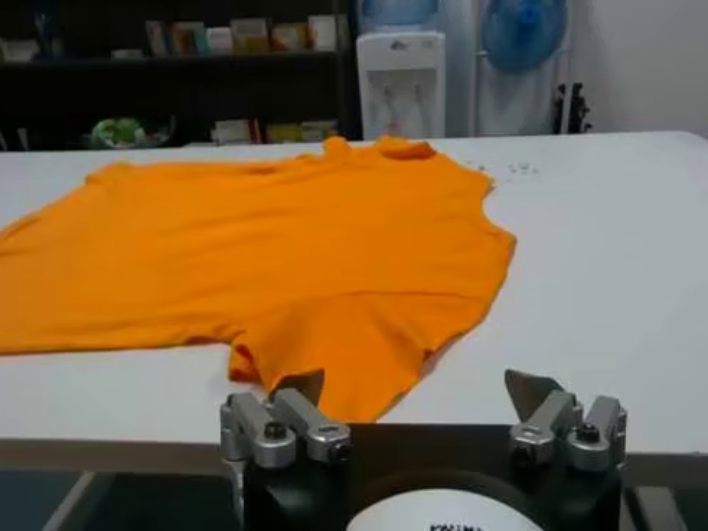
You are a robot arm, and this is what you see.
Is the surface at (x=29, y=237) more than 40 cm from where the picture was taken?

yes

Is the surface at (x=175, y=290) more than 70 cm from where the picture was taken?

no

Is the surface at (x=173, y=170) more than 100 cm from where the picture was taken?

no

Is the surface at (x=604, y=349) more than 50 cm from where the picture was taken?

no

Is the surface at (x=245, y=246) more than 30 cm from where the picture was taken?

yes

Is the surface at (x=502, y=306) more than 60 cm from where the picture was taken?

no

